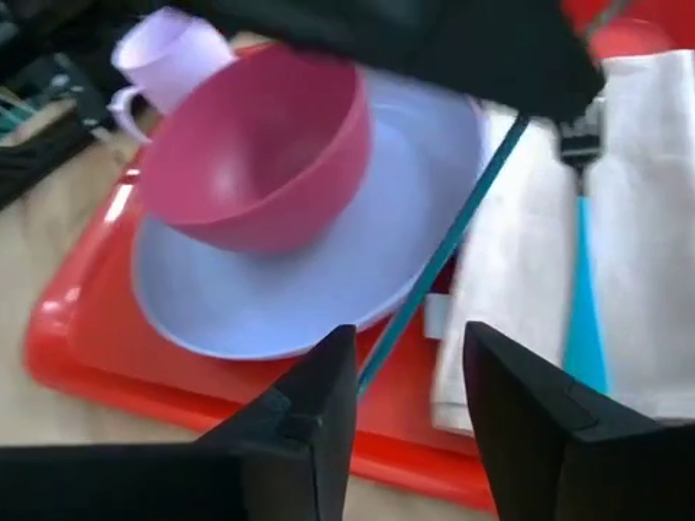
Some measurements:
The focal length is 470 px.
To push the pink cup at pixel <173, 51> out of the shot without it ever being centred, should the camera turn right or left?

Right

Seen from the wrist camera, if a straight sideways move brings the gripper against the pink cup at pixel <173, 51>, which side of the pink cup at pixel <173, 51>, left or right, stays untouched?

Left

